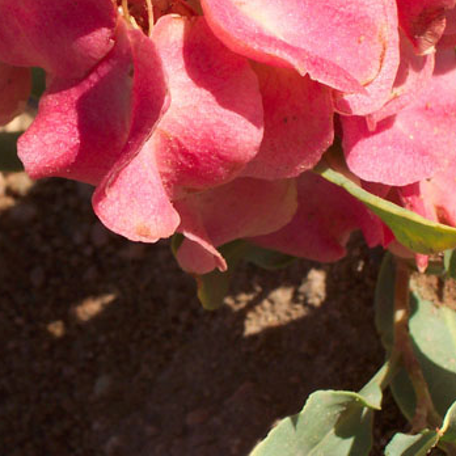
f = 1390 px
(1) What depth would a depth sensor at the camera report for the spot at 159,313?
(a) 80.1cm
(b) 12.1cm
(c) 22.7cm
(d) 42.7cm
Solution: (c) 22.7cm
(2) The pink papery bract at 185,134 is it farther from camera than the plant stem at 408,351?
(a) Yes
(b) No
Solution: (b) No
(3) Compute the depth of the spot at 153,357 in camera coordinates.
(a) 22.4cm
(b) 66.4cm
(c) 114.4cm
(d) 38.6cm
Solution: (a) 22.4cm
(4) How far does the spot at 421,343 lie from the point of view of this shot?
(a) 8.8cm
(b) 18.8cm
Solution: (b) 18.8cm
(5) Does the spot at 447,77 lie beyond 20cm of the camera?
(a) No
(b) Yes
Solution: (a) No
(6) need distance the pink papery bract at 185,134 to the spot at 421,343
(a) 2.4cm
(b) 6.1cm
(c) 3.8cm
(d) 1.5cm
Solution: (b) 6.1cm
